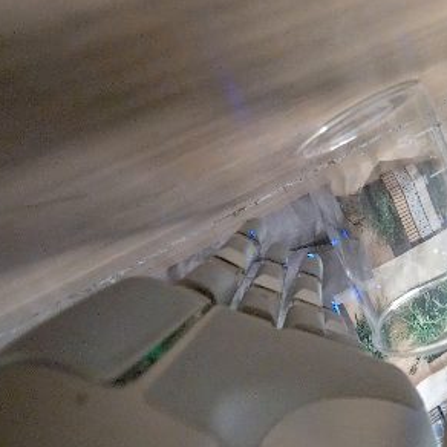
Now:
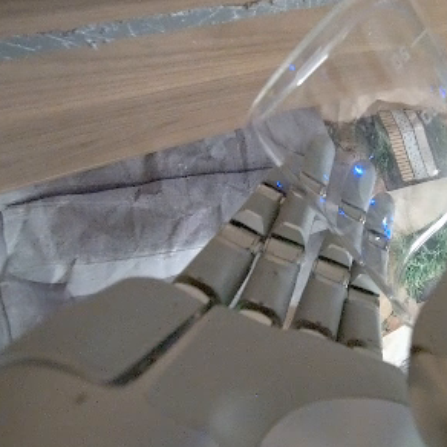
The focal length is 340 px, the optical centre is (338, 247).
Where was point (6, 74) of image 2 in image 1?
[47, 313]
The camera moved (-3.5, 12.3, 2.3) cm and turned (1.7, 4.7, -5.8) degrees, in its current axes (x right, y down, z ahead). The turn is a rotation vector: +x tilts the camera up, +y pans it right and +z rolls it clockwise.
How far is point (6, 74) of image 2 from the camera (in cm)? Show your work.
Match in image 1: (47, 313)
Lens distortion: small, but non-square pixels can throw off triangulation
Depth by eye ≈ 20.2 cm
